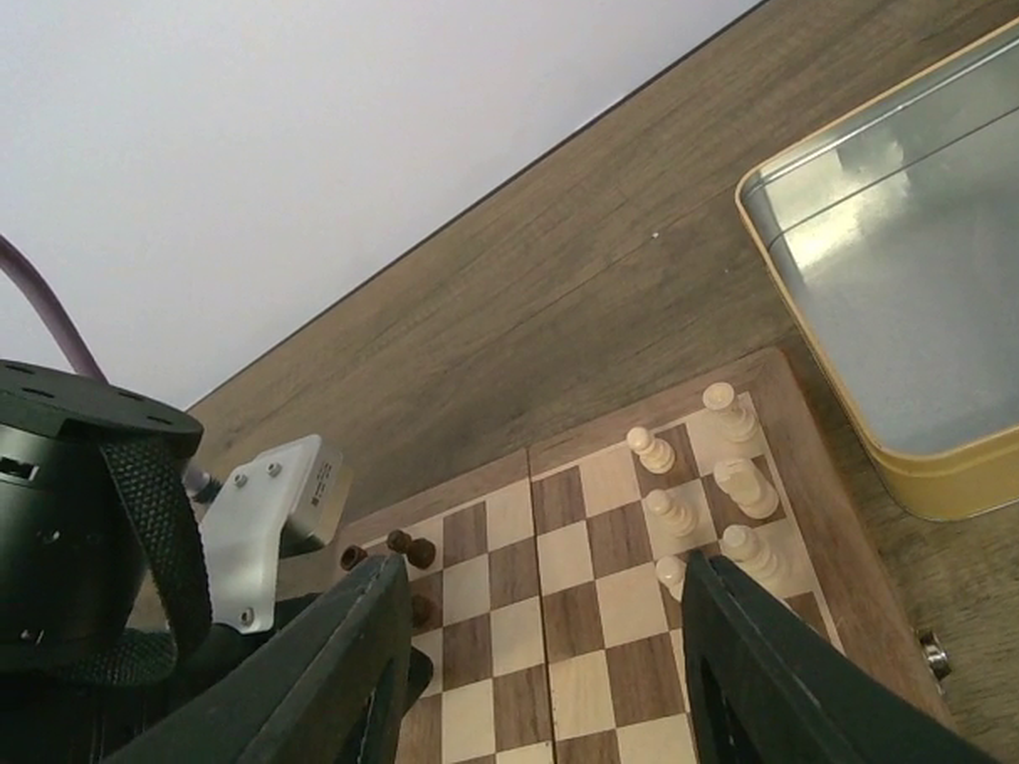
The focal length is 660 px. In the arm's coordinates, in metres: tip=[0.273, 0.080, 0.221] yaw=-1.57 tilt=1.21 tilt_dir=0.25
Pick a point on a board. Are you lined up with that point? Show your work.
Board: pixel (554, 637)
Where the gripper would land if lowered straight down: below the image
Error right in the image ≈ -0.111 m
Error up in the image ≈ 0.058 m
Image right, in the arm's axes = (cos(yaw), sin(yaw)) = (cos(-1.57), sin(-1.57)) = (0.001, -1.000)
Image up, in the arm's axes = (-sin(yaw), cos(yaw)) = (1.000, 0.001)
Move = error right * image right + error up * image up = -0.111 * (0.001, -1.000) + 0.058 * (1.000, 0.001) = (0.058, 0.111) m
New position = tip + move = (0.273, 0.080) + (0.058, 0.111) = (0.331, 0.191) m
Length of the move = sqrt(0.058^2 + 0.111^2) = 0.125 m
Lined up (within 0.02 m)? 0.125 >= 0.02, so no
